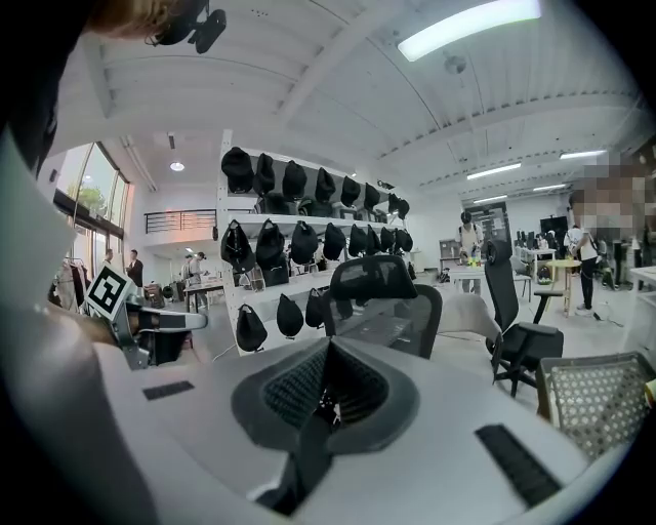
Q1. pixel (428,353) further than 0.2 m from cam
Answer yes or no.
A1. yes

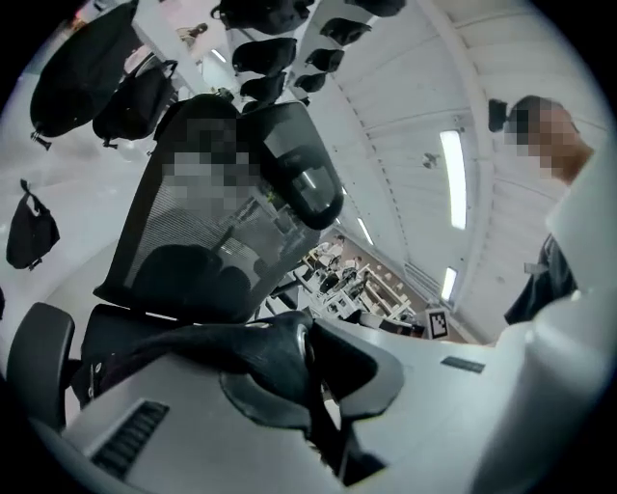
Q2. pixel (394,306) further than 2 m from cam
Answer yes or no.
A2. yes

